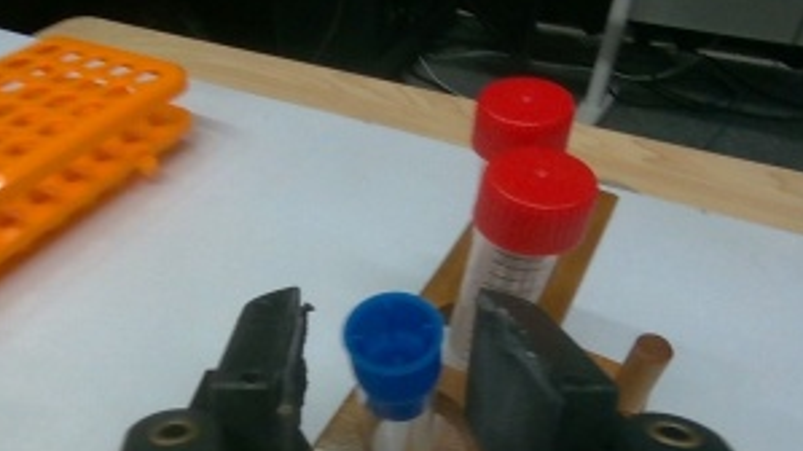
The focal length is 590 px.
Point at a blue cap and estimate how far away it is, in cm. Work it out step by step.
Pixel: (396, 326)
Opposite edges: (353, 357), (439, 357)
Span in the image = 439 − 353 = 86 px
True span ≈ 1.1 cm
Distance from the camera = focal length × true span / span in the image = 590 × 1.1 / 86 = 7.5 cm
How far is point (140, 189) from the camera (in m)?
0.340
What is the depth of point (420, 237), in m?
0.297
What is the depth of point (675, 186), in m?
0.348
